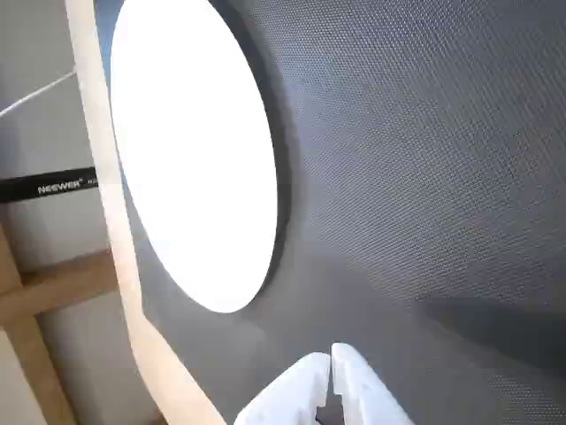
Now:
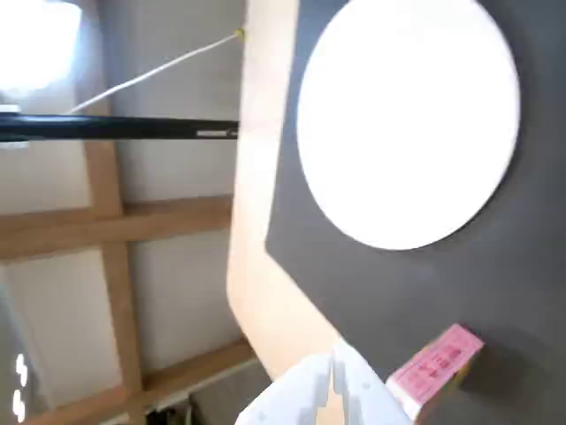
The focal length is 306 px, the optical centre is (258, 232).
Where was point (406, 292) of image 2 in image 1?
[252, 357]
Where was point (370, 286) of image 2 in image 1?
[226, 351]
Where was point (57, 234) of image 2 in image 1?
out of view
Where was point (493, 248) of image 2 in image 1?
[298, 304]
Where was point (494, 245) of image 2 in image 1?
[298, 301]
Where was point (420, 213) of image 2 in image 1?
[229, 268]
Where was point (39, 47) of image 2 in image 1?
out of view
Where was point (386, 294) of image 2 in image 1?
[239, 360]
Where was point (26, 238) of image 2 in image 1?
out of view
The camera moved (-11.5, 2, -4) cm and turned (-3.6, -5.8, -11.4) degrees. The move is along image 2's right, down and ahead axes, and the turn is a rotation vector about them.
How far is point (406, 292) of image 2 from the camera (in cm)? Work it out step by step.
Same point in image 1: (252, 357)
Lens distortion: small
Corrected for the turn = (252, 357) rotated by (3.6, 5.8, 11.4) degrees = (260, 335)
Disparity in x = 260 - 406 = -146 px
Pixels from centre = 260 - 258 = 2 px
Depth = (focal length * move right - pixels from centre * move ahead) / disparity = (306 * (-11.5) - 2 * (-4)) / (-146) = (-3519 - (-8)) / (-146) = -3511 / (-146) = 24.0 cm
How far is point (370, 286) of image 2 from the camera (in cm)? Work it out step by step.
Same point in image 1: (226, 351)
Lens distortion: small
Corrected for the turn = (226, 351) rotated by (3.6, 5.8, 11.4) degrees = (237, 323)
Disparity in x = 237 - 370 = -133 px
Pixels from centre = 237 - 258 = -21 px
Depth = (focal length * move right - pixels from centre * move ahead) / disparity = (306 * (-11.5) - (-21) * (-4)) / (-133) = (-3519 - 84) / (-133) = -3603 / (-133) = 27.1 cm
